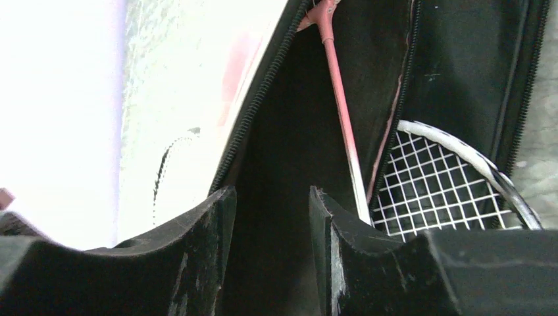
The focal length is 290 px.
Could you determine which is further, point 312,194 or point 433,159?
point 433,159

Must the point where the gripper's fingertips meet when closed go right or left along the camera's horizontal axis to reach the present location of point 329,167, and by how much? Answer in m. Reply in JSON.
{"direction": "right", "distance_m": 0.040}

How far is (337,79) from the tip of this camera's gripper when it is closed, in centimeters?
9.8

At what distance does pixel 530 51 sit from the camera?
151mm

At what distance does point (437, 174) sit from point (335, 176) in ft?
0.223

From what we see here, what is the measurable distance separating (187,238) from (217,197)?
0.041 m

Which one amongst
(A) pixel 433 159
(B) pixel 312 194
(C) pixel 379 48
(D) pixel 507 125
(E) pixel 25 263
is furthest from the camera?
(C) pixel 379 48

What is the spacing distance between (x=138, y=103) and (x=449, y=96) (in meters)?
0.581

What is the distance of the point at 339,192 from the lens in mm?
211

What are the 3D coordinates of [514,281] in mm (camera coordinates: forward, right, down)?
(30, 25, 13)

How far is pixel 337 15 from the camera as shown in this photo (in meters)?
0.204

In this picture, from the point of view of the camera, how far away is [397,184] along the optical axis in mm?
198

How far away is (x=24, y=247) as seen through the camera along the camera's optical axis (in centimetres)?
3.3

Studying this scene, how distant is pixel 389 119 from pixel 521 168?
0.078 metres

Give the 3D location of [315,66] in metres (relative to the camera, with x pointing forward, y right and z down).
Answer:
(0.214, 0.024, -0.068)

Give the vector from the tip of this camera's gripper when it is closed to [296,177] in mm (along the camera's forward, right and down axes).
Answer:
(77, 15, -2)

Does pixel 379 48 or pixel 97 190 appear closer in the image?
pixel 379 48

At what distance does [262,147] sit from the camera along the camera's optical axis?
231mm

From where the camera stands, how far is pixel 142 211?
0.545 m

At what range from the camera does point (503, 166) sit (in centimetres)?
15.6

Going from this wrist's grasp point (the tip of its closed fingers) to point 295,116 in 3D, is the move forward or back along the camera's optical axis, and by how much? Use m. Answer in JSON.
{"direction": "forward", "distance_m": 0.076}

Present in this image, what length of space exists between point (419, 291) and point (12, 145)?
0.740 m

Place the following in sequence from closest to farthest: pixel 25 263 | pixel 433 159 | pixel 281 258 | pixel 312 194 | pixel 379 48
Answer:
1. pixel 25 263
2. pixel 312 194
3. pixel 433 159
4. pixel 379 48
5. pixel 281 258

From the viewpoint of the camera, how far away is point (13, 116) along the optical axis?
544 millimetres

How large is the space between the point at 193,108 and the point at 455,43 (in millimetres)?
343

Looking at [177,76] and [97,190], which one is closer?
[177,76]

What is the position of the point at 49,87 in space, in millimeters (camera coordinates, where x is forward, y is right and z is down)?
(586, -487, -143)
